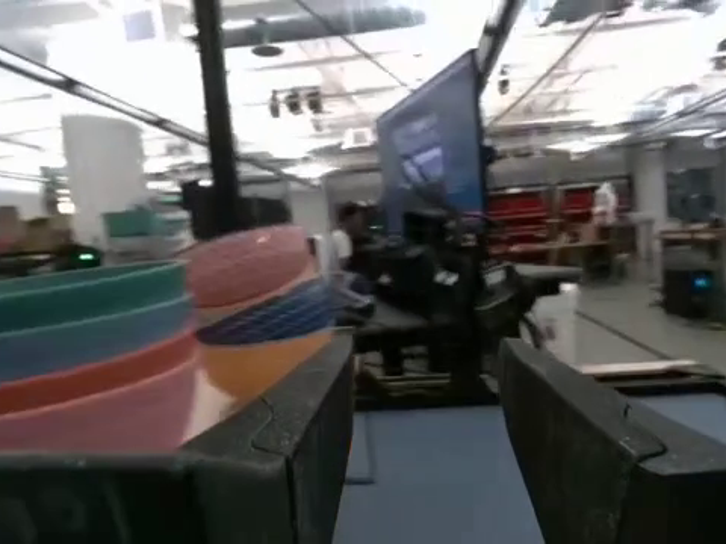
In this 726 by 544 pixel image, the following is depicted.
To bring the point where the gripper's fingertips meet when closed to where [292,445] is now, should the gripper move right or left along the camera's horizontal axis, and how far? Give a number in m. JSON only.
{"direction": "left", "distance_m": 0.024}

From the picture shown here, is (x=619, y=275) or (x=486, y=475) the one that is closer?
(x=486, y=475)

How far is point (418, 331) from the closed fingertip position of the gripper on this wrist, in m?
1.056

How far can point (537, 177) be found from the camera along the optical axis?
5676 millimetres

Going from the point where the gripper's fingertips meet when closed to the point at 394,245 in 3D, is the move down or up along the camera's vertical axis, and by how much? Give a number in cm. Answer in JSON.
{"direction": "up", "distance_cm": 5.3}

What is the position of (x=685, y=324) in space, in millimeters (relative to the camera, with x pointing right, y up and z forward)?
(2801, -452, 4107)

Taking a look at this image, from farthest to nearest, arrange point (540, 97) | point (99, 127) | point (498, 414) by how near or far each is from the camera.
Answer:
point (540, 97) → point (99, 127) → point (498, 414)

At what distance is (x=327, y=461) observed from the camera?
8.4 cm

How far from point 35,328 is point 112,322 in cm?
3.1

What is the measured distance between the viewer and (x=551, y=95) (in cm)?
550.4

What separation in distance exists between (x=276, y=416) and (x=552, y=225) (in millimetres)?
6020

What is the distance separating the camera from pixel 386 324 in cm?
112.8

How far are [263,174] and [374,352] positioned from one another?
15.789ft

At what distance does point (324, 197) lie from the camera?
18.809 feet

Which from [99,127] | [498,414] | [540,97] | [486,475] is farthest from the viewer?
[540,97]

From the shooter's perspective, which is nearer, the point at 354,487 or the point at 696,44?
the point at 354,487

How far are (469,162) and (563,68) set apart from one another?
4792 millimetres

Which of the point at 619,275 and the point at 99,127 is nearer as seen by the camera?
the point at 99,127

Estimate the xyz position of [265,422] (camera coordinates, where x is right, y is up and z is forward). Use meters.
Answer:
(-0.013, -0.021, 0.068)

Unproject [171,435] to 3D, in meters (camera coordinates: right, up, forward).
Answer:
(-0.104, -0.090, 0.271)

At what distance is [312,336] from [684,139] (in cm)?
629.9

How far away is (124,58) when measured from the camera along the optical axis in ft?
15.155

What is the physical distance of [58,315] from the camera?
0.233 meters

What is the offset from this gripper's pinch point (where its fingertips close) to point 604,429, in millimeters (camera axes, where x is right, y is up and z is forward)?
(17, -2, -45)

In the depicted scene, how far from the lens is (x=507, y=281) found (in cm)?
88.8

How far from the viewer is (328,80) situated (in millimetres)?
5317

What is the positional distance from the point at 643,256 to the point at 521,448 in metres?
6.259
